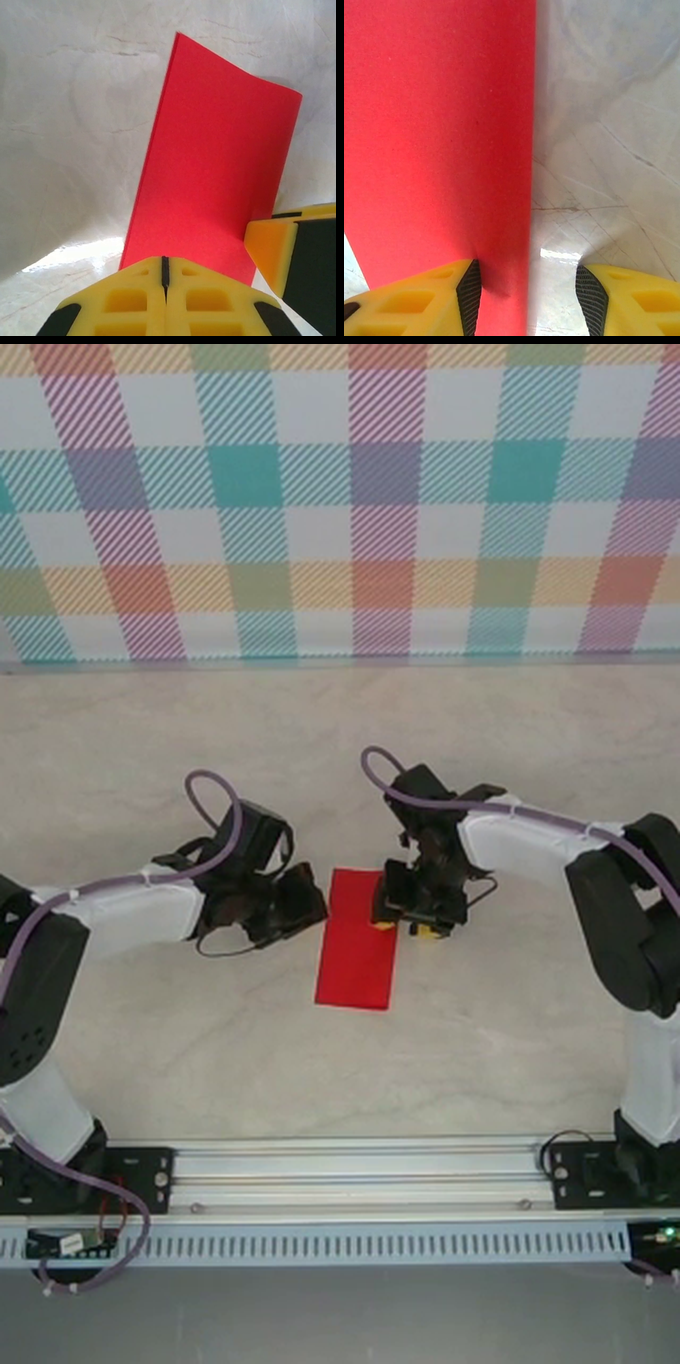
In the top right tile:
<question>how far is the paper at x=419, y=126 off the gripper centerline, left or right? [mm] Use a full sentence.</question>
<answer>I need to move sideways to line up with the paper at x=419, y=126, and the move is 33 millimeters to the left.</answer>
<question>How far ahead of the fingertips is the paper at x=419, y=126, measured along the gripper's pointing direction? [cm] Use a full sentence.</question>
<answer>The along-axis distance from the fingertips to the paper at x=419, y=126 works out to 0.9 centimeters.</answer>
